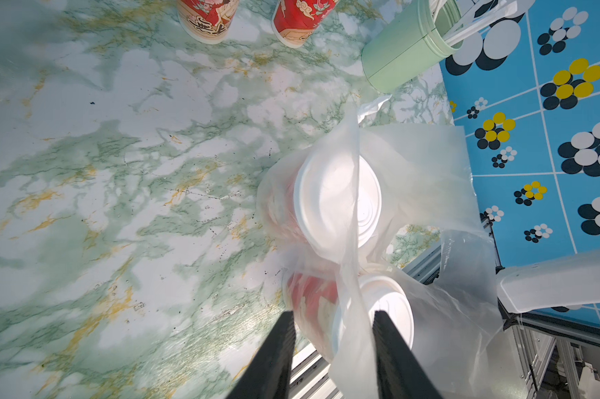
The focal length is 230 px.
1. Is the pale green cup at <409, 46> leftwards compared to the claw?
No
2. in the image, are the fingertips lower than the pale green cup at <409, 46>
Yes
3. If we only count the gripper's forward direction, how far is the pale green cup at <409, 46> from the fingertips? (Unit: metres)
0.395m
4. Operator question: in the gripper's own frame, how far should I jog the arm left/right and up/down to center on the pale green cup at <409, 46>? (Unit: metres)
Right 0.137m; up 0.120m
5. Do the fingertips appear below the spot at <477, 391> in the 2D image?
No
